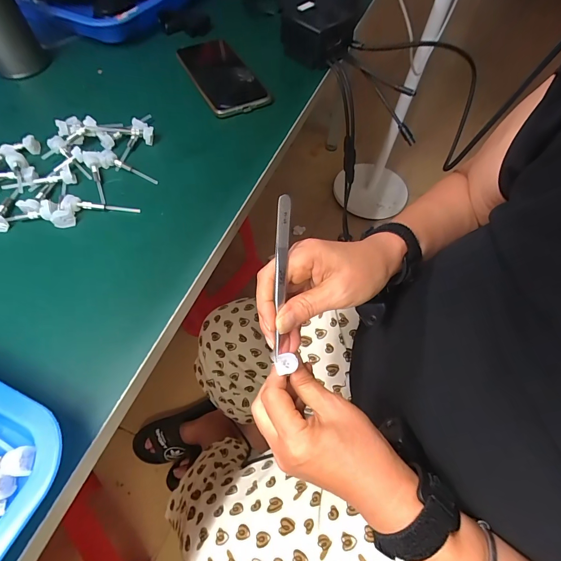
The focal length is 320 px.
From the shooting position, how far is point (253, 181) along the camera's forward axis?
34.2cm

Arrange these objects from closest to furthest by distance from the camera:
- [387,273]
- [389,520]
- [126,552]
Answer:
[389,520] < [387,273] < [126,552]

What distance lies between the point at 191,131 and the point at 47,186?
0.161 meters

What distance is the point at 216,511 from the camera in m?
0.418

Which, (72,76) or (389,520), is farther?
(72,76)

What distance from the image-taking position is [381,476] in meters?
0.223

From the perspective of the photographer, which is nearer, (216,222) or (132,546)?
(216,222)

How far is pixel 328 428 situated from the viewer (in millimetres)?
234

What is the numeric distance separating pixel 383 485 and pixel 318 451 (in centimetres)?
4.9

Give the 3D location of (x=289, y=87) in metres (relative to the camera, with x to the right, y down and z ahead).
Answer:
(0.012, -0.259, 0.434)

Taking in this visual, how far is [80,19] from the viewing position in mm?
416

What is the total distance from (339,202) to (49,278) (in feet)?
3.620

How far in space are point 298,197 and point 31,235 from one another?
101.7cm

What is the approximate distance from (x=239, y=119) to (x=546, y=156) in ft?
1.019

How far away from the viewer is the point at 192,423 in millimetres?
790

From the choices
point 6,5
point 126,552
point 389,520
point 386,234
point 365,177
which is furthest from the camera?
point 365,177

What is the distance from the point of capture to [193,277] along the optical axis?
0.286m

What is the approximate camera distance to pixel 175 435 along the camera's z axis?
788mm

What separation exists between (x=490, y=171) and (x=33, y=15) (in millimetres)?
624

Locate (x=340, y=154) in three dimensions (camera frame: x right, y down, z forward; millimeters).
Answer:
(262, -549, 1405)

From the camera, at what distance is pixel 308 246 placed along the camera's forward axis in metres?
0.259

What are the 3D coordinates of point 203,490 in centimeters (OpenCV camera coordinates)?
(-11.3, 30.6, 47.3)
